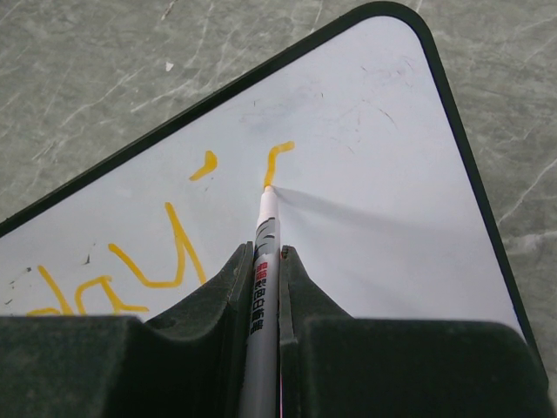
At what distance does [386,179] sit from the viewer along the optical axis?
17.9 centimetres

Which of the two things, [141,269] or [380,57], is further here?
[141,269]

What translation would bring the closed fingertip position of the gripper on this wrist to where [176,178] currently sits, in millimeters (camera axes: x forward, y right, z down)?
(27, -44, -32)

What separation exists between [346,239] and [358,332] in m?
0.163

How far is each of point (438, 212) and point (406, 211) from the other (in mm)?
16

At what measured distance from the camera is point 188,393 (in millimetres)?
55

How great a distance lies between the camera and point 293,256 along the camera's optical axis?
0.129m

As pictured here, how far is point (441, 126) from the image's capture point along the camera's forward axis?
0.169m

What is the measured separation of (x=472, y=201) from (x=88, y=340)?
0.626ft

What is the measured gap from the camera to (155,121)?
43.2 centimetres

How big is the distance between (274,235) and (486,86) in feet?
0.977

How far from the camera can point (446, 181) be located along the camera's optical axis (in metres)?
0.180

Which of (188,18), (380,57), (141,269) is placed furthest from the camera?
(188,18)

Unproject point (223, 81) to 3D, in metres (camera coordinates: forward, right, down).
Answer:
(0.417, -0.061, -0.141)

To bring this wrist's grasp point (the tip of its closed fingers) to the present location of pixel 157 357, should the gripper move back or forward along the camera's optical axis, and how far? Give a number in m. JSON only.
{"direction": "back", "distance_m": 0.107}

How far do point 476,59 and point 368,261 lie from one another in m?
0.259

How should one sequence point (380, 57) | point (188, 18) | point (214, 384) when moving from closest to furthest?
1. point (214, 384)
2. point (380, 57)
3. point (188, 18)

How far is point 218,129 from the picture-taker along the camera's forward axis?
16.7cm

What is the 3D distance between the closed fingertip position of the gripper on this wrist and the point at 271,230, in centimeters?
1.0

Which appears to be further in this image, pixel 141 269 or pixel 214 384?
pixel 141 269

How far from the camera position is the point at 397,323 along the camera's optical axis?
0.034m

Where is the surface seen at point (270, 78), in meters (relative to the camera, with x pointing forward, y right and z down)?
(0.159, -0.003, -0.055)

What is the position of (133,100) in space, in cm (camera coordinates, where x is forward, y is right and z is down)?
(44.6, -17.1, -12.8)

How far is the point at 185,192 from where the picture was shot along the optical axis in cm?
18.0

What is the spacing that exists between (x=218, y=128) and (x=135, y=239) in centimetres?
7.2

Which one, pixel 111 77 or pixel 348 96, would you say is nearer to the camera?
pixel 348 96

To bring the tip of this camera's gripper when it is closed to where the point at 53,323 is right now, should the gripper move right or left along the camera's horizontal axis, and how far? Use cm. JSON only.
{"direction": "left", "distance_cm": 1.6}
